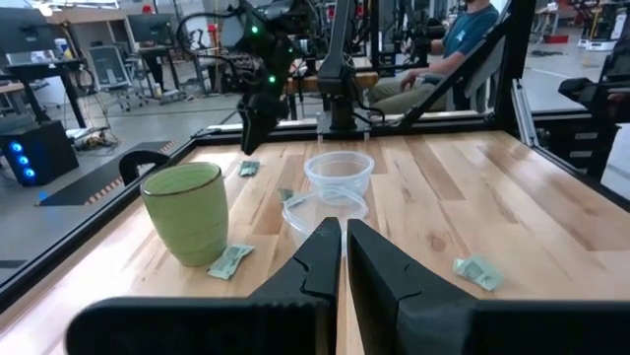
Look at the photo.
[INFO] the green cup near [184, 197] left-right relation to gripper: left
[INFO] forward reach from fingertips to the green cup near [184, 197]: 0.216 m
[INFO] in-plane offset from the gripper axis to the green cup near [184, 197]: left: 0.153 m; down: 0.078 m
